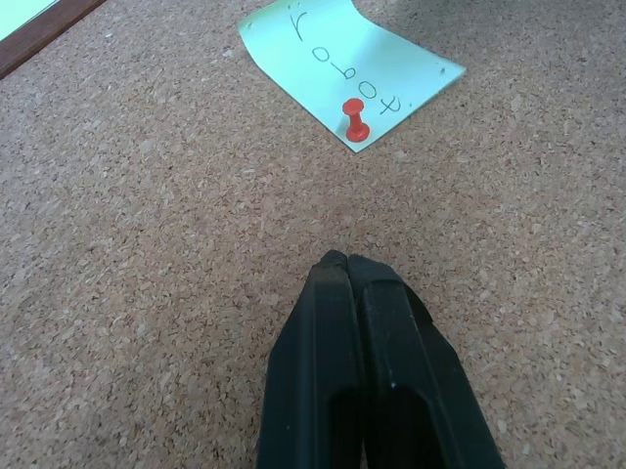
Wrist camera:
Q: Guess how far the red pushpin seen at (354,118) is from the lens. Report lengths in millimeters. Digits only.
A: 120
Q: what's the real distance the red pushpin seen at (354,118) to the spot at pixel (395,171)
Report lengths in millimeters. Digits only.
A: 21
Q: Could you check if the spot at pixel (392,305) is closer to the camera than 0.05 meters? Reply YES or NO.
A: NO
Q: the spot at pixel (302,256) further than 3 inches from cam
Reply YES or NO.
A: YES
